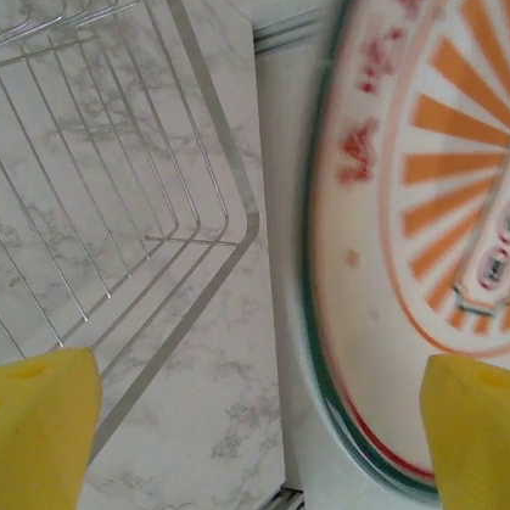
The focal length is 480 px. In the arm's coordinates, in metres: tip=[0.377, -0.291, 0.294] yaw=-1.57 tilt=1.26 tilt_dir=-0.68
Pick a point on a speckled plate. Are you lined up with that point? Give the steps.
Speckled plate: pixel (485, 83)
Going straight down, the gripper lands at: (262, 376)
Offset right in the image ≈ 0.013 m
Offset up in the image ≈ 0.062 m
Image right, in the arm's axes = (cos(yaw), sin(yaw)) = (cos(-1.57), sin(-1.57)) = (0.001, -1.000)
Image up, in the arm's axes = (-sin(yaw), cos(yaw)) = (1.000, 0.001)
Move = offset right × image right + offset up × image up = 0.013 × (0.001, -1.000) + 0.062 × (1.000, 0.001) = (0.062, -0.013) m
Goal = tip + move = (0.377, -0.291) + (0.062, -0.013) = (0.439, -0.304) m
Distance to move = √(0.062² + (-0.013)²) = 0.063 m
Lined up (within 0.02 m)? 0.063 ≥ 0.02, so no
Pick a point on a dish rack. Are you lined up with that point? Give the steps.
Dish rack: pixel (62, 199)
Going straight down, the gripper lands at: (262, 376)
Offset right in the image ≈ 0.160 m (measured in the arm's xy plane; from this camera angle, the point appears left of the landing spot)
Offset up in the image ≈ 0.144 m
Image right, in the arm's axes = (cos(yaw), sin(yaw)) = (cos(-1.57), sin(-1.57)) = (0.001, -1.000)
Image up, in the arm's axes = (-sin(yaw), cos(yaw)) = (1.000, 0.001)
Move = offset right × image right + offset up × image up = 0.160 × (0.001, -1.000) + 0.144 × (1.000, 0.001) = (0.144, -0.160) m
Goal = tip + move = (0.377, -0.291) + (0.144, -0.160) = (0.521, -0.451) m
Distance to move = √(0.144² + (-0.160)²) = 0.215 m
Lined up (within 0.02 m)? 0.215 ≥ 0.02, so no
